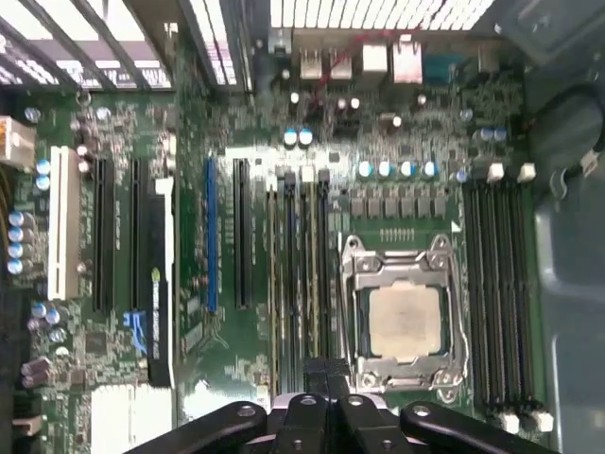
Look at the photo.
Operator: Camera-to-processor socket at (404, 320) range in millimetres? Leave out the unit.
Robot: 222
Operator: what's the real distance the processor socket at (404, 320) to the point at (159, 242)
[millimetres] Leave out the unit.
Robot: 146
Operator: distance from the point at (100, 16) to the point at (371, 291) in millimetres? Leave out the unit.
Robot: 193
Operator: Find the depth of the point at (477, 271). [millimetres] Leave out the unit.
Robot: 231
